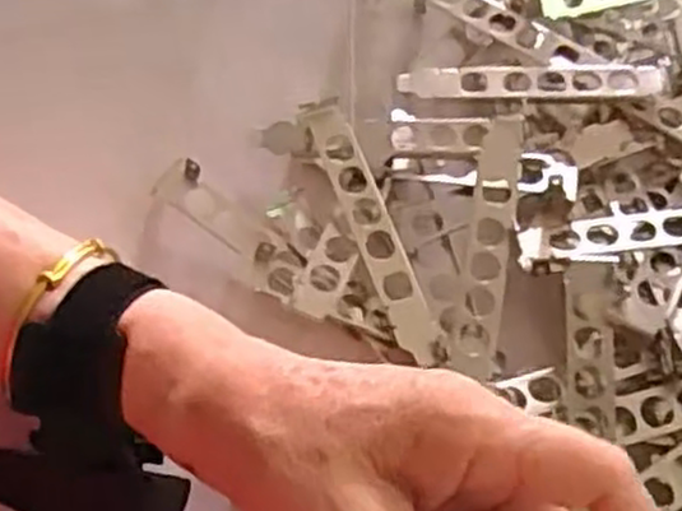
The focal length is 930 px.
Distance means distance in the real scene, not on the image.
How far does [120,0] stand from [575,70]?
0.718 feet

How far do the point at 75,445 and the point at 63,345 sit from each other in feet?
0.125

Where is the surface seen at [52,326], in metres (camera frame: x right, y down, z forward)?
(-0.094, 0.023, 0.298)

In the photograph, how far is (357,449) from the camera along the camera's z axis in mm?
266

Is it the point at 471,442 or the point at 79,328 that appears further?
the point at 79,328

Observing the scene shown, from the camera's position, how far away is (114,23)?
0.435 metres

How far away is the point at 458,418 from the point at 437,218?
0.482 ft

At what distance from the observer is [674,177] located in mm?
416

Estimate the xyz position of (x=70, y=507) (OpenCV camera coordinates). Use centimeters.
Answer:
(-9.4, 8.7, 32.1)

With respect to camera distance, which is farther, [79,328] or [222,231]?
[222,231]

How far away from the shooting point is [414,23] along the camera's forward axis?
0.453 m

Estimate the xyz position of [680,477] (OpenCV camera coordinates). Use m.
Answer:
(0.130, 0.085, 0.364)

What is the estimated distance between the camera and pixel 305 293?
0.381m

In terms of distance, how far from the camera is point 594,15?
0.444 meters

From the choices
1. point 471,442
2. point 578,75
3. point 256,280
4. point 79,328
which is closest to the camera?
point 471,442

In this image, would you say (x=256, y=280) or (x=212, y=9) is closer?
(x=256, y=280)

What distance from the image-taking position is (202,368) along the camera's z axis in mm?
289

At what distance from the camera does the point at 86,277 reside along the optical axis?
0.312 m

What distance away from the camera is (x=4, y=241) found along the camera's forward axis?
1.017 feet

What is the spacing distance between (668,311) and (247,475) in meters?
0.186

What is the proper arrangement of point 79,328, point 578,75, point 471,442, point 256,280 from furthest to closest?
point 578,75
point 256,280
point 79,328
point 471,442

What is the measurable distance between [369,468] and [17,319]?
0.128 meters

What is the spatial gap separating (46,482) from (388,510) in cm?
13.1
